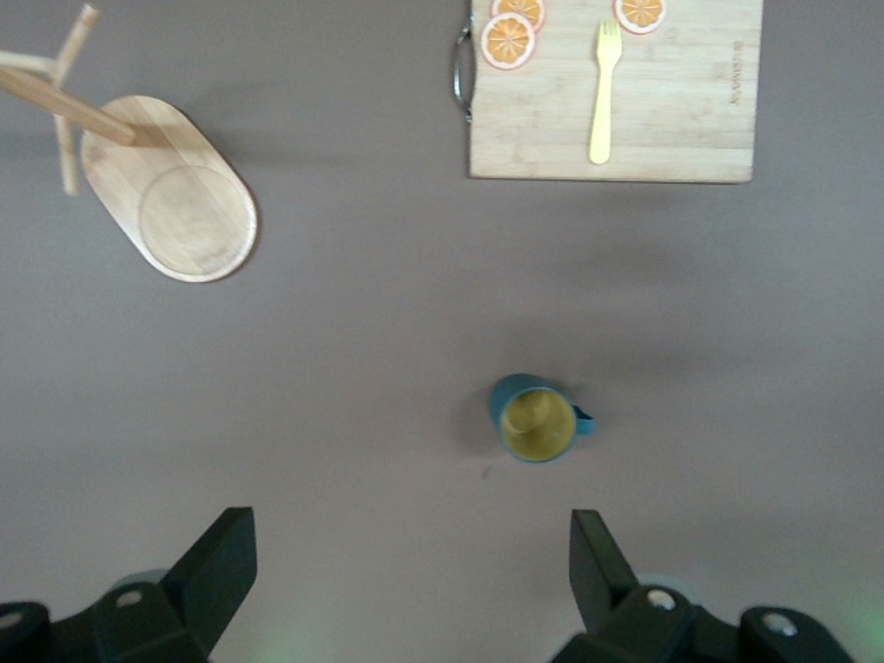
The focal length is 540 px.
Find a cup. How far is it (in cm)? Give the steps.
Position in the image: (539, 424)
Opposite edges: (493, 388), (568, 449)
Size in the image = √((568 - 493)² + (449 - 388)²) = 97 px
Physical size ≈ 11.2 cm
Distance from the camera = focal length × physical size / size in the image = 540 × 11.2 / 97 = 62.4 cm
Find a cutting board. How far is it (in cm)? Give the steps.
Position in the image: (685, 76)
Opposite edges: (474, 91), (756, 91)
Size in the image = 756 - 474 = 282 px
Physical size ≈ 32.6 cm
Distance from the camera = focal length × physical size / size in the image = 540 × 32.6 / 282 = 62.4 cm
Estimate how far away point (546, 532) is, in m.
0.670
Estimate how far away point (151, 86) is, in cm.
58.6
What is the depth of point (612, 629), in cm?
9.7
